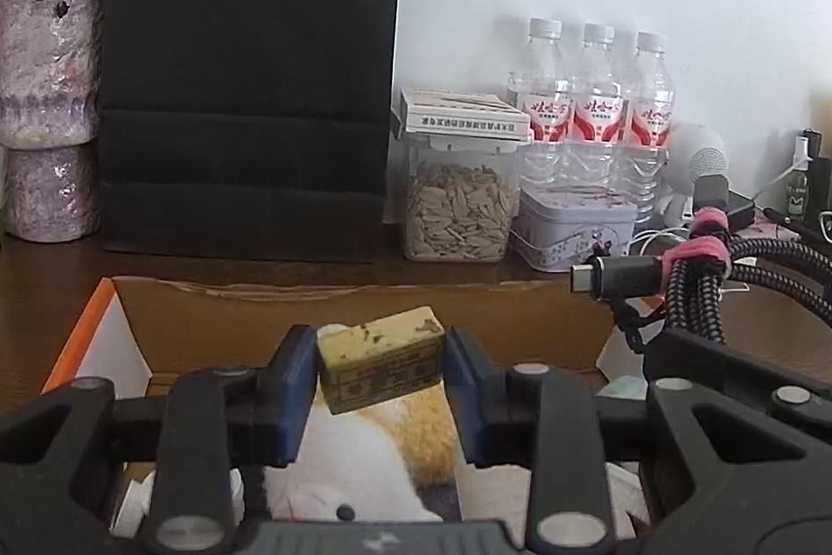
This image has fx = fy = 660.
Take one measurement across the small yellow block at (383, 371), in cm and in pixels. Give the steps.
True size ≈ 1.9 cm
Endpoints: (373, 321), (389, 400)
Size in the image = sqrt((389 - 373)^2 + (400 - 321)^2) = 81 px
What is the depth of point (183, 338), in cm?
36.3
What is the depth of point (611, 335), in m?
0.41
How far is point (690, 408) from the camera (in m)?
0.09
